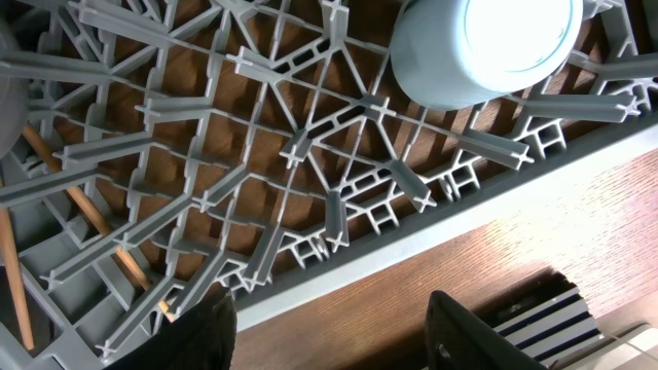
The light-blue cup located at [483, 46]: does the gripper go up or down in its camera picture to point straight at it? Tell me briefly.
Up from the camera's view.
